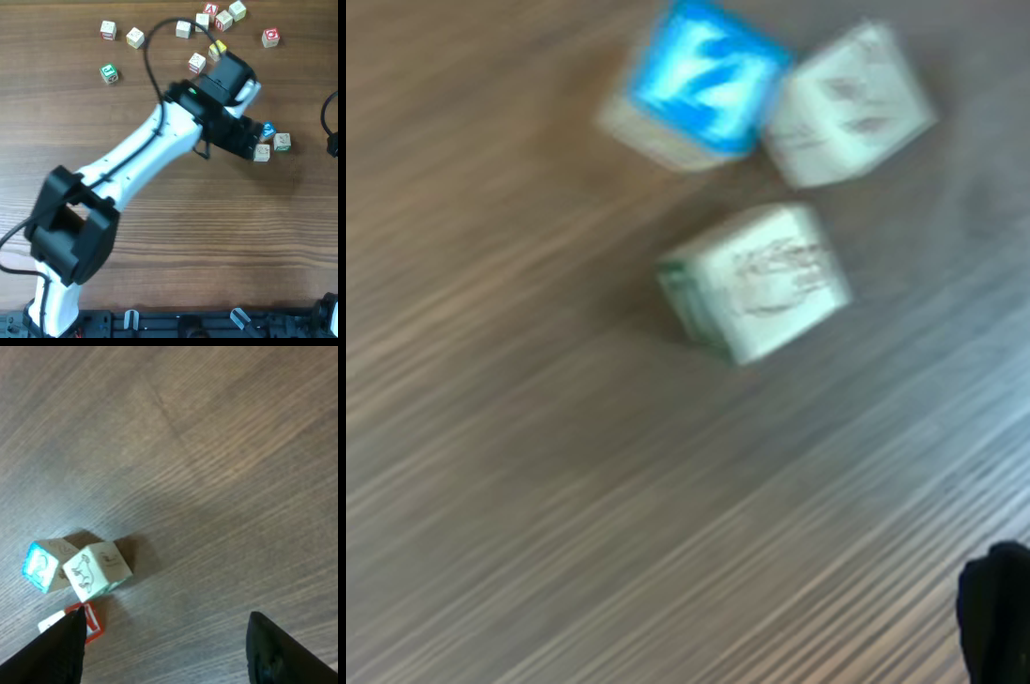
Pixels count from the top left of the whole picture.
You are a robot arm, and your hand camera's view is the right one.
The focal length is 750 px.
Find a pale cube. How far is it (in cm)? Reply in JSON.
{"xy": [849, 106], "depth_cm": 18.5}
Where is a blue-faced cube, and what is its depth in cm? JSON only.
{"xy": [704, 77], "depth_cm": 17.4}
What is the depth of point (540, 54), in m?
0.19
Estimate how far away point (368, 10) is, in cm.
18.1
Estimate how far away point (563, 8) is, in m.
0.19
